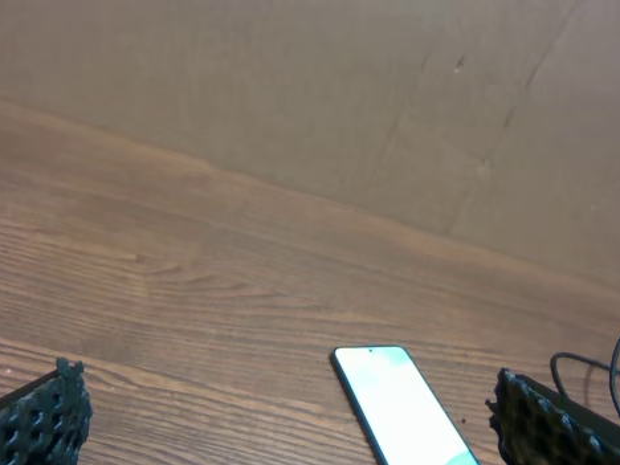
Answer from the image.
Question: How far must the jaws travel forward to reach the level of the phone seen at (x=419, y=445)?
Options: 6.6 centimeters | 9.4 centimeters | 13.6 centimeters
Answer: 13.6 centimeters

Question: Camera view: the phone left or right of the gripper?
Options: right | left
Answer: right

